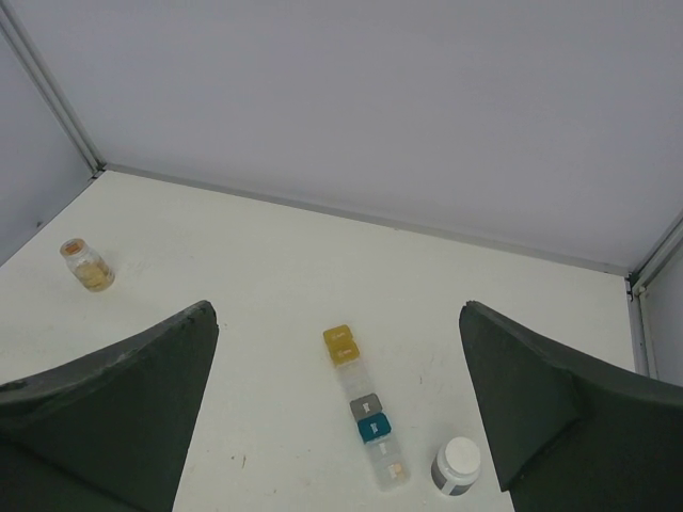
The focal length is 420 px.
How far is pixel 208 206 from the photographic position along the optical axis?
0.867m

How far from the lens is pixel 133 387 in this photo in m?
0.094

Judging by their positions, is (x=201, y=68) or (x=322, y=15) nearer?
(x=322, y=15)

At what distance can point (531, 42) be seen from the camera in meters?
0.518

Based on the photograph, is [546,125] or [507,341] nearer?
[507,341]

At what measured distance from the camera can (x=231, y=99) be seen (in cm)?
73.9

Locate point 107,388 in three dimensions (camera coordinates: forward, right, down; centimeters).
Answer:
(8.4, -4.8, 2.7)

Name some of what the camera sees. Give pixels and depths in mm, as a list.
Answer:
- small orange pill [395,470]: 521 mm

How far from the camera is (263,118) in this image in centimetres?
74.6

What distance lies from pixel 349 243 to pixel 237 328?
0.830 ft

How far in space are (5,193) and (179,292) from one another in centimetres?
46.8

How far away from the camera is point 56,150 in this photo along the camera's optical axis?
924 millimetres

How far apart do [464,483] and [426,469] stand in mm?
74

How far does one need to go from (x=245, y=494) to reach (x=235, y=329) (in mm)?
245

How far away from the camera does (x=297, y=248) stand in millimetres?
776

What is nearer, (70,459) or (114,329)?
(70,459)

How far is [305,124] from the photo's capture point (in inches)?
28.50

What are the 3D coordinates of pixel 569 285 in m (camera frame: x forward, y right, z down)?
(0.690, 0.378, 0.044)
